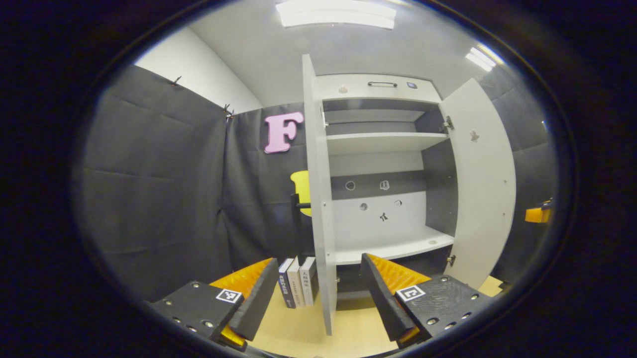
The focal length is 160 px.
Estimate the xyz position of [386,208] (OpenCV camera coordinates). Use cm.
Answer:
(37.4, 16.5, 79.3)

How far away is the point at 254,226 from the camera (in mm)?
1020

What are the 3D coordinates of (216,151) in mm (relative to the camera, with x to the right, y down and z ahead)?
(-789, -264, 1035)

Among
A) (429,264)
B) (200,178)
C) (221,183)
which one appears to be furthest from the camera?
(221,183)

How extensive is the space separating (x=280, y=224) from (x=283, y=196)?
0.228 m

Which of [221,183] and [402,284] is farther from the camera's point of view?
[221,183]

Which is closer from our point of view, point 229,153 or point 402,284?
point 402,284

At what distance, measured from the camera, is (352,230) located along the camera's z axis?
0.803 m

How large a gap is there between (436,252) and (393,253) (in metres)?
0.345

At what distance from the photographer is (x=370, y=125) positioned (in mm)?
804

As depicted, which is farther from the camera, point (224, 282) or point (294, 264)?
point (294, 264)

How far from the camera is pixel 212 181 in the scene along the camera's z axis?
0.972 m

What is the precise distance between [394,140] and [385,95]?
212mm

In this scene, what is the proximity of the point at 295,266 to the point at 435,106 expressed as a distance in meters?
1.024

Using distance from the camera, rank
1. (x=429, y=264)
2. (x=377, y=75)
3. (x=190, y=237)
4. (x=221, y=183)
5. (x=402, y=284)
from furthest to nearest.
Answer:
(x=221, y=183) > (x=190, y=237) > (x=429, y=264) > (x=377, y=75) > (x=402, y=284)

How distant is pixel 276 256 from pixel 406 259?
852 millimetres

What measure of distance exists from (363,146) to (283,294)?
2.661 ft

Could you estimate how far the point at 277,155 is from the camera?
43.89 inches

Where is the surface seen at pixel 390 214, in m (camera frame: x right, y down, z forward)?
(0.399, 0.206, 0.787)

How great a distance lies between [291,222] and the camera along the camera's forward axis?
1031 millimetres

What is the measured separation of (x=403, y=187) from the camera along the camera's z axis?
78.9 cm

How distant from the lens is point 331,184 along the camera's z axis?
0.834 m

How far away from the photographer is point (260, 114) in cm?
117.7
